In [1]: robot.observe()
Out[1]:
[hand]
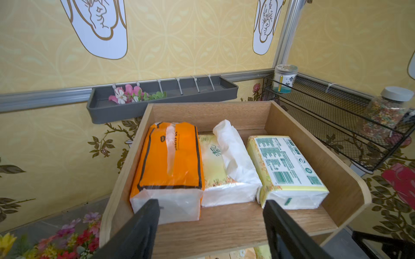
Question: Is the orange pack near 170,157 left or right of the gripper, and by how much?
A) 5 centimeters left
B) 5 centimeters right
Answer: A)

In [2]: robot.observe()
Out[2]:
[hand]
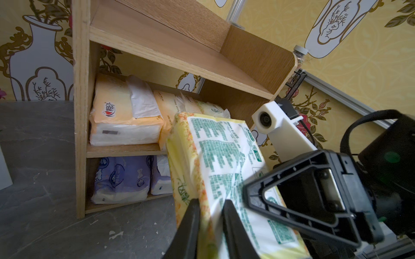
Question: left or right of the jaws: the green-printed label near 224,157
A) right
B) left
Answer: A)

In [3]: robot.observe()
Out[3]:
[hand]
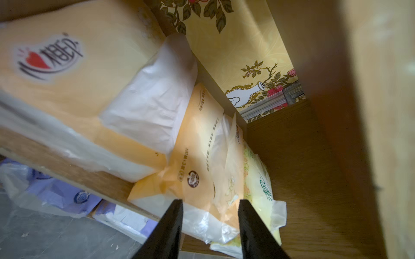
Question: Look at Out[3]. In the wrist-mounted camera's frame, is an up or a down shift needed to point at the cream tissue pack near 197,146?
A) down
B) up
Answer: B)

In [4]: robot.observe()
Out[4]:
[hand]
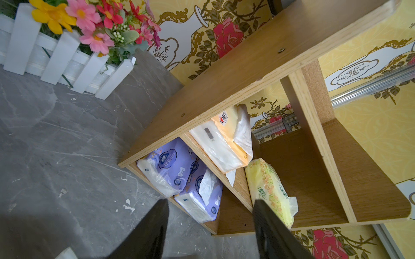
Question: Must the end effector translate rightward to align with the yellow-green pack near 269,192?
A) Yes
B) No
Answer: A)

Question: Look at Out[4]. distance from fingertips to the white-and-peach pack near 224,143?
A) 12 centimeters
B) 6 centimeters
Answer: A)

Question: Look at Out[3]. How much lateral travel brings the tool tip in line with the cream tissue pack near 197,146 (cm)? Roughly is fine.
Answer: 1 centimeter left.

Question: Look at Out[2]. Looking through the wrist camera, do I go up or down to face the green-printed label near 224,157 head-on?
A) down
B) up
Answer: B)

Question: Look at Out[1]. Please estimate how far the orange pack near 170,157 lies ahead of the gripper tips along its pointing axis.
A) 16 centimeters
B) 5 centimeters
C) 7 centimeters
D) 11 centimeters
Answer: D)

